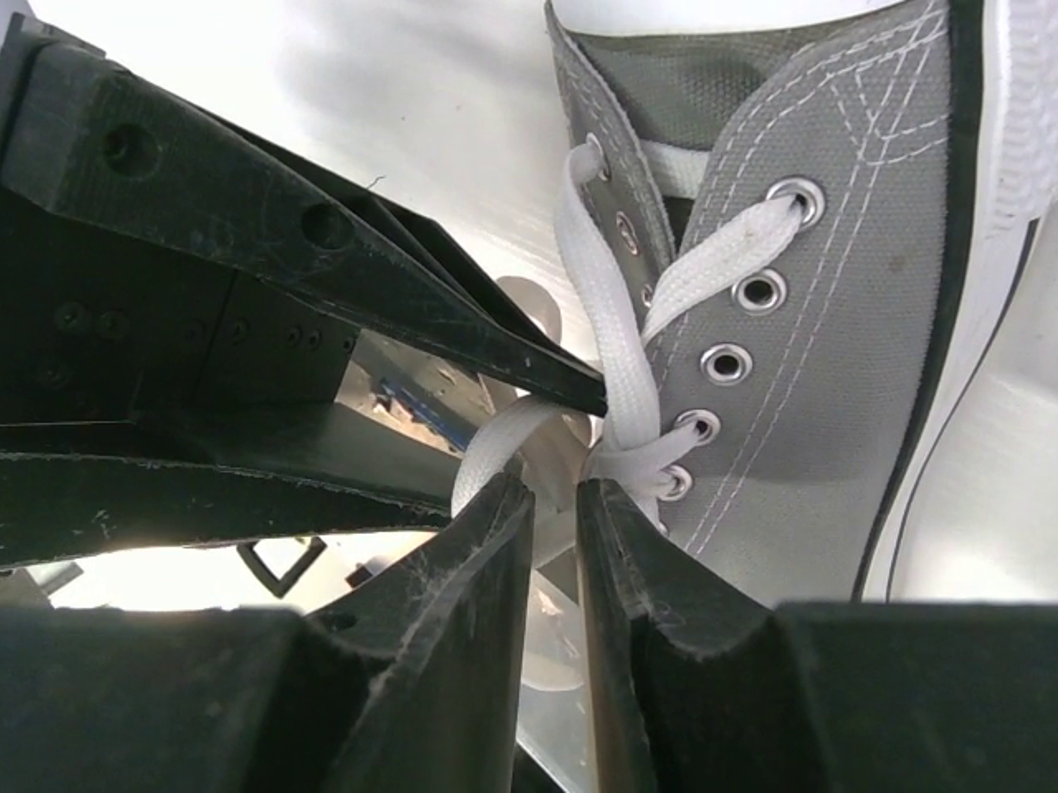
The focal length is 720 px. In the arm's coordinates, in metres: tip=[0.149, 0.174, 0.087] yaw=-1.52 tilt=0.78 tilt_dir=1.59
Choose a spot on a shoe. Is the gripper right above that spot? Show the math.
Shoe: at (815, 164)
Spot straight below the gripper: (608, 435)
Error right in the picture ≈ 0.020 m
Error up in the picture ≈ 0.068 m
Picture right, in the arm's axes = (cos(yaw), sin(yaw)) = (cos(-1.52), sin(-1.52)) = (0.051, -0.999)
Picture up, in the arm's axes = (-sin(yaw), cos(yaw)) = (0.999, 0.051)
Move = error right × picture right + error up × picture up = 0.020 × (0.051, -0.999) + 0.068 × (0.999, 0.051) = (0.069, -0.017) m
Target = tip + move = (0.149, 0.174) + (0.069, -0.017) = (0.218, 0.157) m
Length of the move = √(0.069² + (-0.017)²) = 0.071 m
Lined up (within 0.02 m)? 0.071 ≥ 0.02, so no
